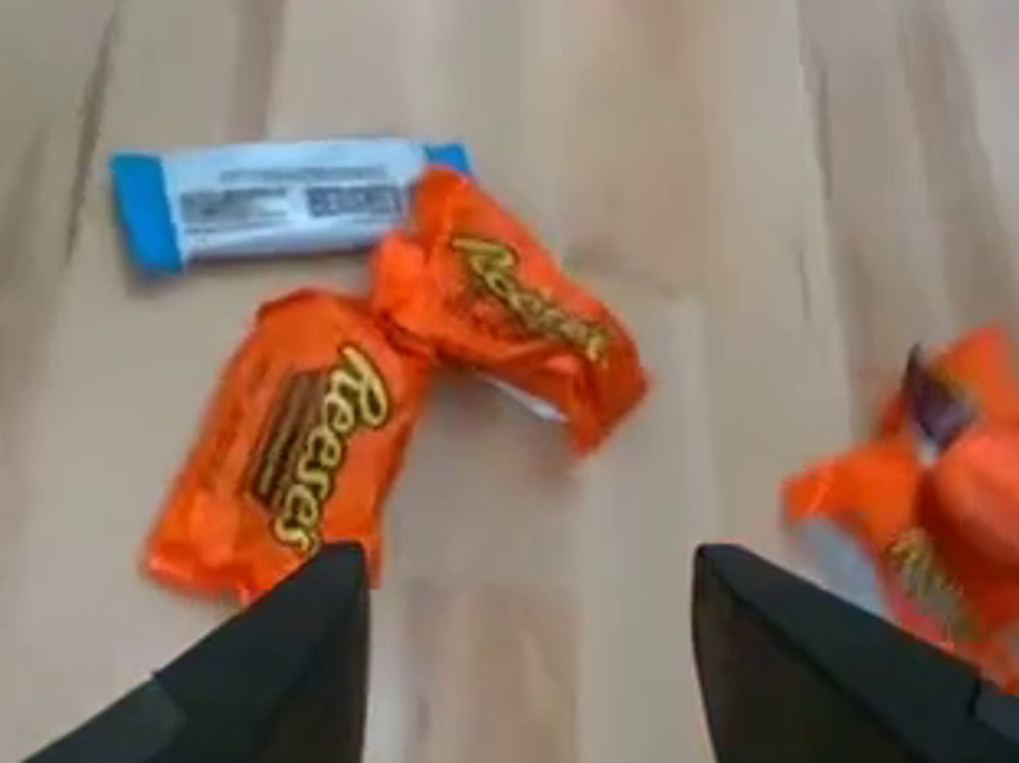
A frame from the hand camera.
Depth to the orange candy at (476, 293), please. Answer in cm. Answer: Roughly 26.3 cm
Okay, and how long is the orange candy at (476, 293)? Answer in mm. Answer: Roughly 75 mm
